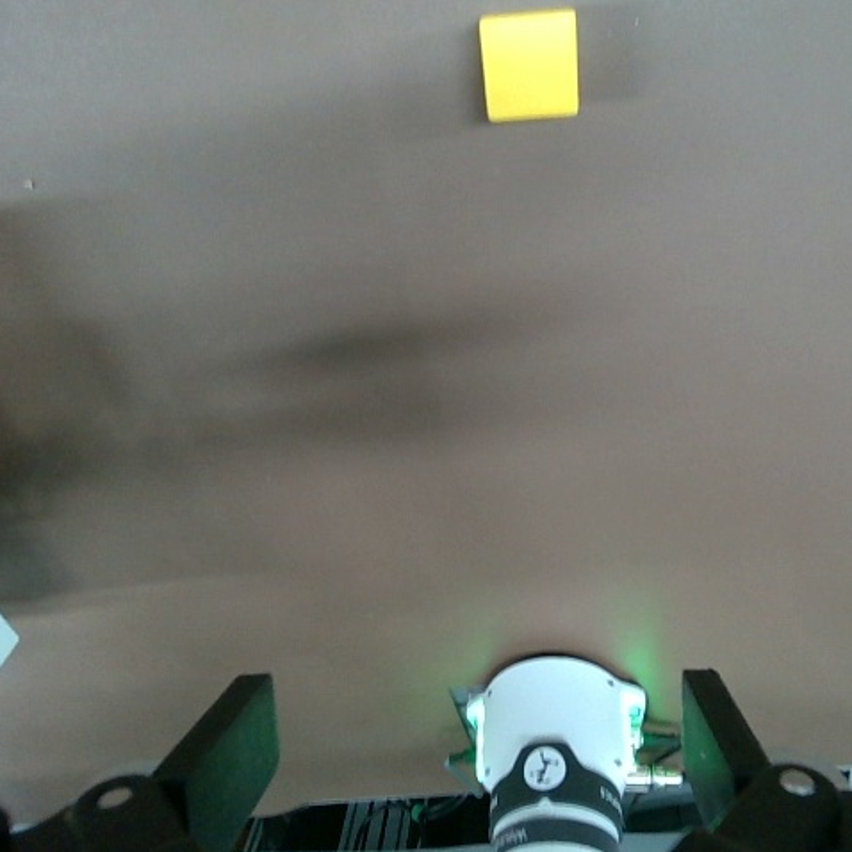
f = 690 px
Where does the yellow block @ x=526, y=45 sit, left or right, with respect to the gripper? I'm going with right.
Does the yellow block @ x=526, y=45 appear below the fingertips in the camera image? No.
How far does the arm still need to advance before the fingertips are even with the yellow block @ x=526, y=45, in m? Close to 0.228 metres.
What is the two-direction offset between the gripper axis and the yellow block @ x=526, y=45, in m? Move 0.014 metres to the right and 0.239 metres up.
